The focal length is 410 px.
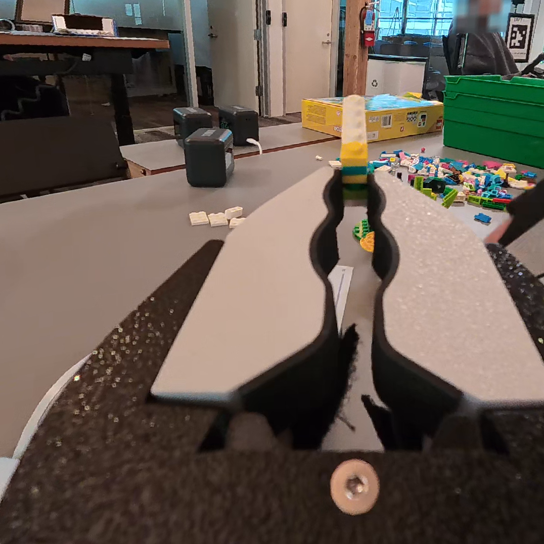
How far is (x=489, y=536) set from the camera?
0.155 ft

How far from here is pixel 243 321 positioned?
8.0 cm

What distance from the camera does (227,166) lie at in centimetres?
51.6

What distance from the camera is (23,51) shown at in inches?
62.62

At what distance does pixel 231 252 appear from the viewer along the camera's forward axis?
0.315ft

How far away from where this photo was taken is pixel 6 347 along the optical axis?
0.925ft

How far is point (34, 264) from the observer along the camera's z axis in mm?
365

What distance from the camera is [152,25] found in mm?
3759

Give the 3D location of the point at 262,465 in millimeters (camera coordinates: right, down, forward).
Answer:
(0, 23, 57)

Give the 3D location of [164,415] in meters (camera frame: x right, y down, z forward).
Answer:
(-0.014, 0.020, 0.070)

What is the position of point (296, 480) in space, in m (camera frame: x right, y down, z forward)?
(0.004, 0.024, 0.055)

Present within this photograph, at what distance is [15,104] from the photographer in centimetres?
155.8
